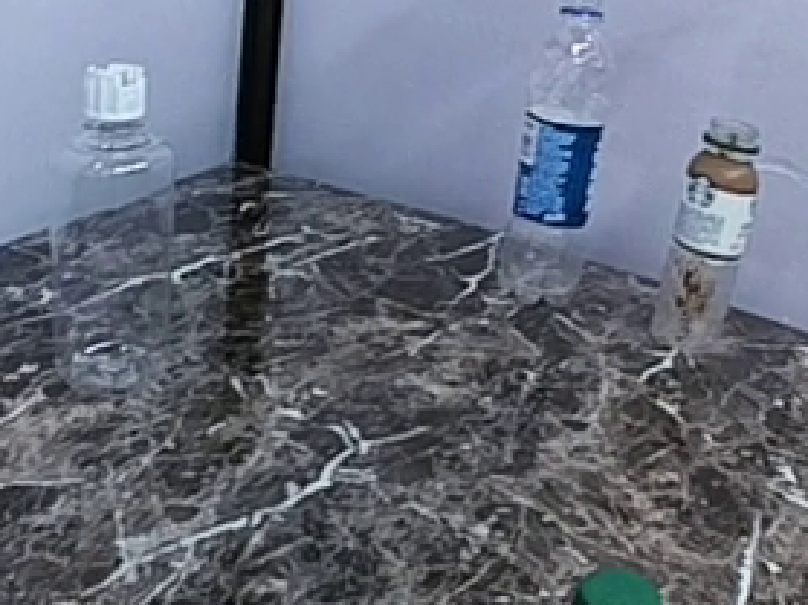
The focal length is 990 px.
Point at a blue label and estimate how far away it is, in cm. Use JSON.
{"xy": [554, 151], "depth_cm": 66.6}
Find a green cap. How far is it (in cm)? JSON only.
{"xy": [621, 603], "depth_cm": 42.5}
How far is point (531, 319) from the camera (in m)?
0.707
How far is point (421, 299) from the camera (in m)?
0.723
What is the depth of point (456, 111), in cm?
92.6
